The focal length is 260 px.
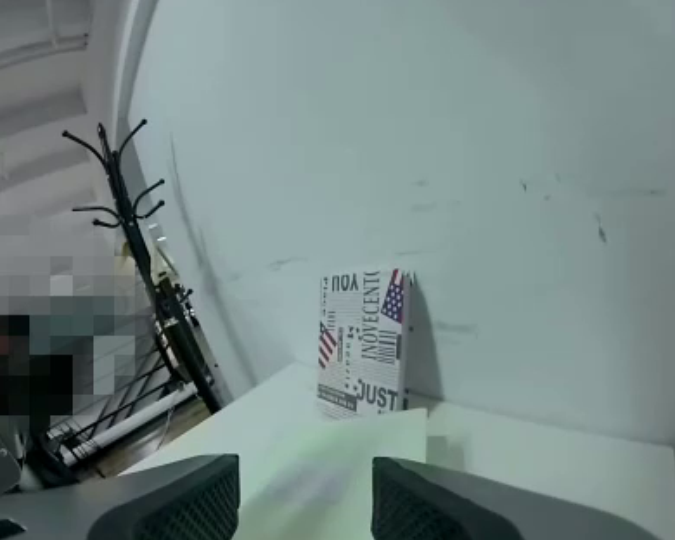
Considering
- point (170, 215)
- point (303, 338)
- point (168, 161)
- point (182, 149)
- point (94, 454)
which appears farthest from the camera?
point (94, 454)

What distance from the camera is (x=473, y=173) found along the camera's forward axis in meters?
0.312

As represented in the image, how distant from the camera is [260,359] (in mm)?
874

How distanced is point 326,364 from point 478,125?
41.9 centimetres

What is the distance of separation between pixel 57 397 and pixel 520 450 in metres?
0.494

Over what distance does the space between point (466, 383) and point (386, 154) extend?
14.11 inches

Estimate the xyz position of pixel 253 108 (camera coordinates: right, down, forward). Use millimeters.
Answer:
(-166, -353, 524)

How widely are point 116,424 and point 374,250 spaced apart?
2742 millimetres

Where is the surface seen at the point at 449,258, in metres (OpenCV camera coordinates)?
(0.152, -0.019, 0.359)

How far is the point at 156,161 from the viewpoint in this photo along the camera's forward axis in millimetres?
1042

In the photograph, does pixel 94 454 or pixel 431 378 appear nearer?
pixel 431 378

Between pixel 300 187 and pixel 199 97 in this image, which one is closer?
pixel 300 187

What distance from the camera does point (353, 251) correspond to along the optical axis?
0.466 meters

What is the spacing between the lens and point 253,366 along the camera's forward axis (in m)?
0.944

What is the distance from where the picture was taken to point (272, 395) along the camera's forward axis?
22.23 inches

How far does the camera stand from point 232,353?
1086 mm

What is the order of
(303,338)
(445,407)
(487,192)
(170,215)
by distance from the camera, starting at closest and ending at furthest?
(487,192) < (445,407) < (303,338) < (170,215)

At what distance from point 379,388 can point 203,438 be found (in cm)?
40.5

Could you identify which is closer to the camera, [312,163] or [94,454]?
[312,163]

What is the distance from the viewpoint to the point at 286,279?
624 millimetres

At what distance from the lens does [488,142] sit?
0.289m

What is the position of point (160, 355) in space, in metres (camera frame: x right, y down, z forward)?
(-1.818, 0.821, 2.220)

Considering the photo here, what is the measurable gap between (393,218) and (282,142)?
10.72 inches
